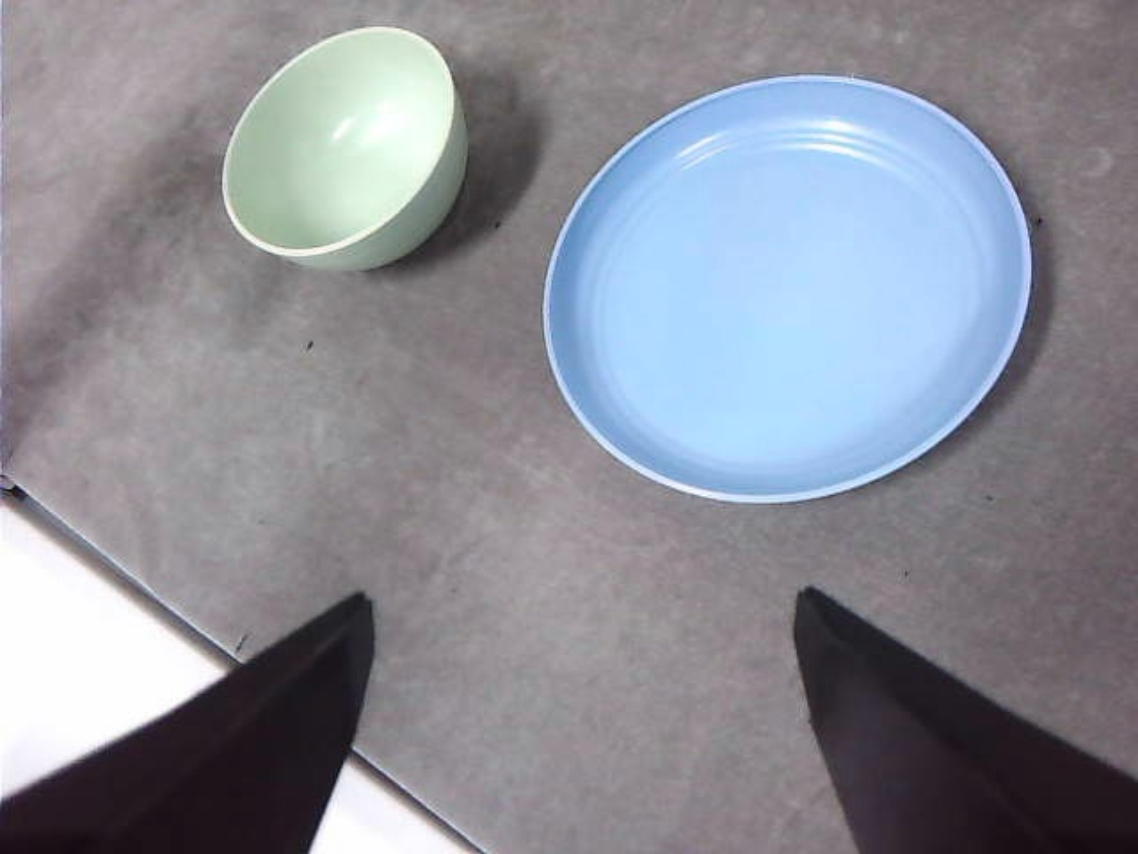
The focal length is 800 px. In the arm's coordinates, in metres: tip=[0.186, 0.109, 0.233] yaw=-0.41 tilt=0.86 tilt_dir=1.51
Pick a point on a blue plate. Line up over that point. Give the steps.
Blue plate: at (788, 283)
Where the gripper would land: (781, 719)
Offset right in the picture ≈ 0.020 m
Offset up in the picture ≈ 0.181 m
Picture right, in the arm's axes = (cos(yaw), sin(yaw)) = (cos(-0.41), sin(-0.41)) = (0.917, -0.399)
Picture up, in the arm's axes = (-sin(yaw), cos(yaw)) = (0.399, 0.917)
Move = offset right * picture right + offset up * picture up = 0.020 * (0.917, -0.399) + 0.181 * (0.399, 0.917) = (0.091, 0.158) m
Target = tip + move = (0.186, 0.109) + (0.091, 0.158) = (0.277, 0.267) m
Length of the move = sqrt(0.091^2 + 0.158^2) = 0.182 m
Lined up before moving (within 0.02 m)? 0.182 >= 0.02, so no
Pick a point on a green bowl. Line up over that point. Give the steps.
Green bowl: at (345, 159)
Where the gripper would land: (781, 719)
Offset right in the picture ≈ -0.214 m
Offset up in the picture ≈ 0.301 m
Picture right, in the arm's axes = (cos(yaw), sin(yaw)) = (cos(-0.41), sin(-0.41)) = (0.917, -0.399)
Picture up, in the arm's axes = (-sin(yaw), cos(yaw)) = (0.399, 0.917)
Move = offset right * picture right + offset up * picture up = -0.214 * (0.917, -0.399) + 0.301 * (0.399, 0.917) = (-0.076, 0.361) m
Target = tip + move = (0.186, 0.109) + (-0.076, 0.361) = (0.110, 0.470) m
Length of the move = sqrt((-0.076)^2 + 0.361^2) = 0.369 m
Lined up before moving (within 0.02 m)? 0.369 >= 0.02, so no
